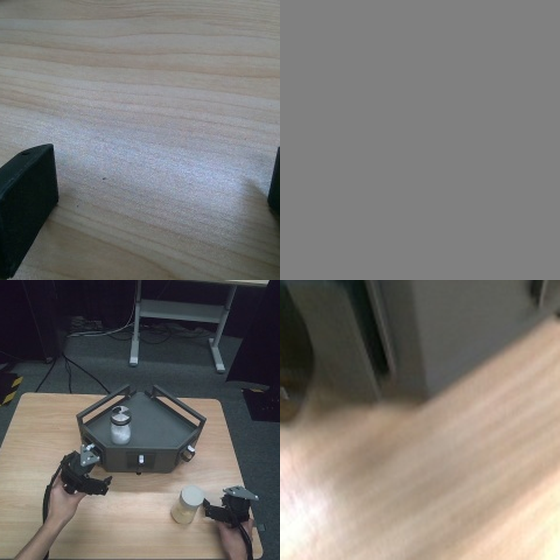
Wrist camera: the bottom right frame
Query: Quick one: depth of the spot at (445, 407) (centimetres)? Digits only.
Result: 21.8
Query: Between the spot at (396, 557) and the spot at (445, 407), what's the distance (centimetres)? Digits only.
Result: 7.7
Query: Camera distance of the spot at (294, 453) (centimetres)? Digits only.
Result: 21.2
